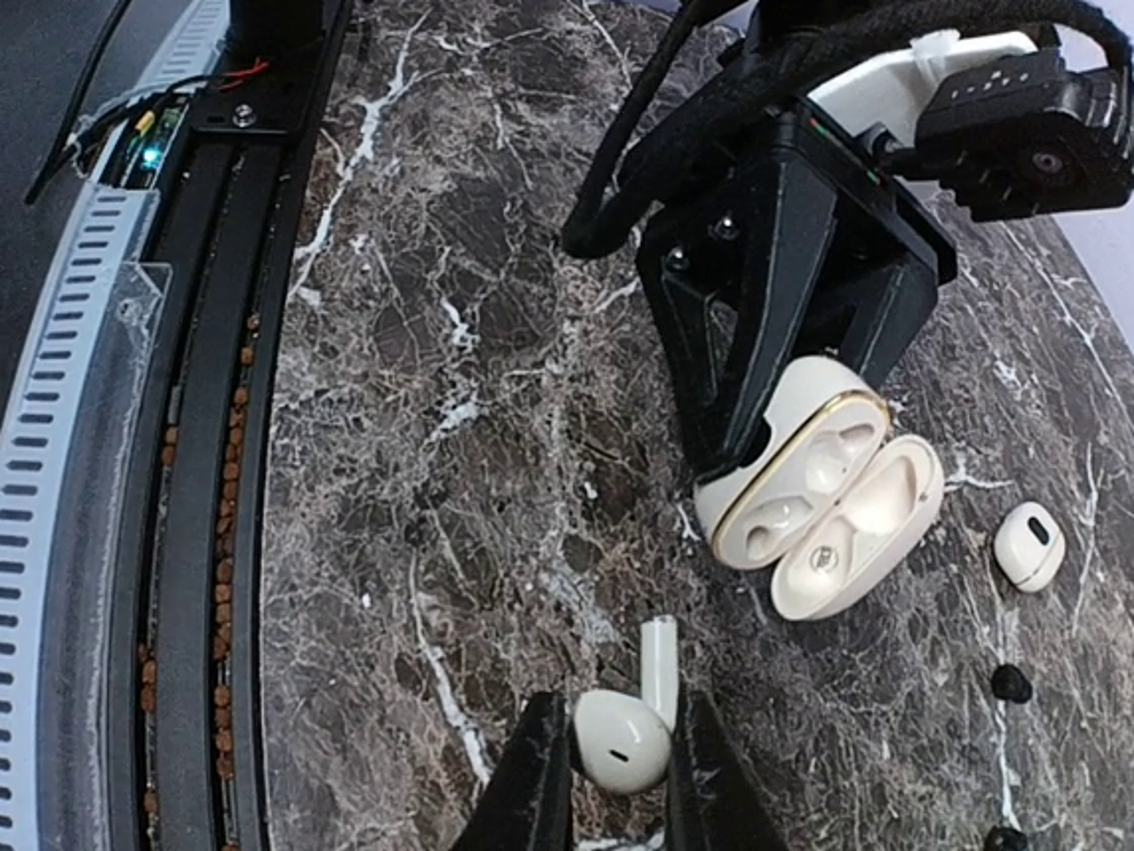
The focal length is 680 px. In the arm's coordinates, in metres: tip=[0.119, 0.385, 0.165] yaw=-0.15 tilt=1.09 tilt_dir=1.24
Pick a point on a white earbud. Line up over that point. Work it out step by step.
White earbud: pixel (623, 732)
Going straight down, the gripper lands at: (476, 757)
Offset right in the picture: about -0.004 m
Offset up in the picture: about -0.004 m
Picture right, in the arm's axes = (cos(yaw), sin(yaw)) = (cos(-0.15), sin(-0.15)) = (0.989, -0.149)
Picture up, in the arm's axes = (-sin(yaw), cos(yaw)) = (0.149, 0.989)
Move = offset right * picture right + offset up * picture up = -0.004 * (0.989, -0.149) + (-0.004) * (0.149, 0.989) = (-0.005, -0.003) m
New position = tip + move = (0.119, 0.385) + (-0.005, -0.003) = (0.114, 0.382) m
Distance to move = sqrt((-0.005)^2 + (-0.003)^2) = 0.006 m
Lined up to begin with (within 0.02 m)? 0.006 < 0.02, so yes
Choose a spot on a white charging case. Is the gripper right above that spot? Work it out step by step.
White charging case: pixel (887, 512)
Going straight down, the gripper lands at: (476, 757)
Offset right in the picture: about 0.067 m
Offset up in the picture: about 0.047 m
Picture right, in the arm's axes = (cos(yaw), sin(yaw)) = (cos(-0.15), sin(-0.15)) = (0.989, -0.149)
Picture up, in the arm's axes = (-sin(yaw), cos(yaw)) = (0.149, 0.989)
Move = offset right * picture right + offset up * picture up = 0.067 * (0.989, -0.149) + 0.047 * (0.149, 0.989) = (0.073, 0.036) m
New position = tip + move = (0.119, 0.385) + (0.073, 0.036) = (0.192, 0.421) m
Distance to move = sqrt(0.073^2 + 0.036^2) = 0.081 m
Lined up (within 0.02 m)? 0.081 >= 0.02, so no
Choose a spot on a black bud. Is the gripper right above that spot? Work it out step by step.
Black bud: pixel (1012, 687)
Going straight down, the gripper lands at: (476, 757)
Offset right in the picture: about 0.261 m
Offset up in the picture: about 0.021 m
Picture right, in the arm's axes = (cos(yaw), sin(yaw)) = (cos(-0.15), sin(-0.15)) = (0.989, -0.149)
Picture up, in the arm's axes = (-sin(yaw), cos(yaw)) = (0.149, 0.989)
Move = offset right * picture right + offset up * picture up = 0.261 * (0.989, -0.149) + 0.021 * (0.149, 0.989) = (0.261, -0.018) m
New position = tip + move = (0.119, 0.385) + (0.261, -0.018) = (0.380, 0.367) m
Distance to move = sqrt(0.261^2 + (-0.018)^2) = 0.262 m
Lined up (within 0.02 m)? 0.262 >= 0.02, so no
